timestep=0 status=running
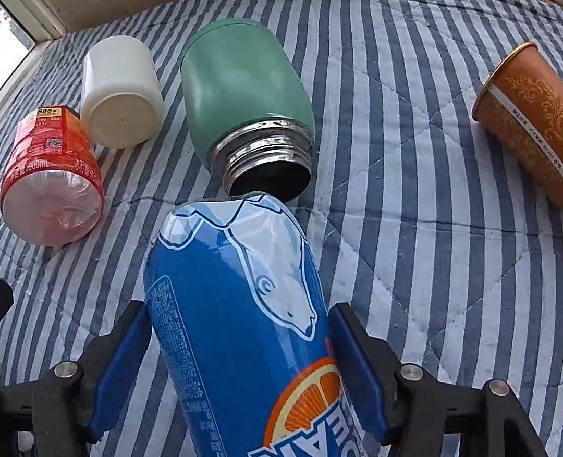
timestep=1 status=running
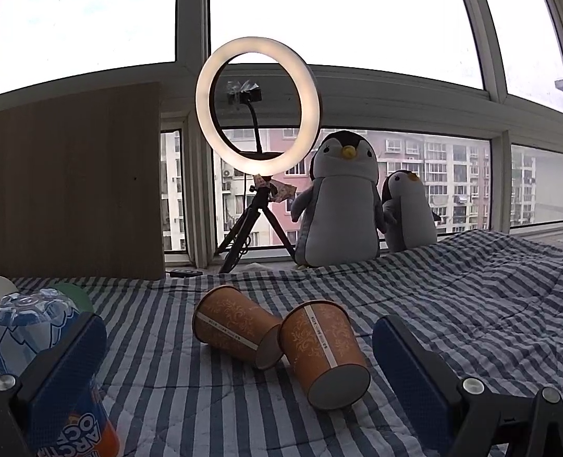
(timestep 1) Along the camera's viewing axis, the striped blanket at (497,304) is 15 inches out.
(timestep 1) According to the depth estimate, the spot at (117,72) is 23 inches from the camera.
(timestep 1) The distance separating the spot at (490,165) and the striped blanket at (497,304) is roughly 26 inches.
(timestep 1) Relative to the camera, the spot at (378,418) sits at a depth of 8 inches.
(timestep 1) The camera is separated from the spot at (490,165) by 33 inches.
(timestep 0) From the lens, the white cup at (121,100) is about 8 inches away.
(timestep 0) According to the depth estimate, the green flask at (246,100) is 6 inches from the camera.
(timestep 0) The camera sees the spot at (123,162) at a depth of 10 inches.
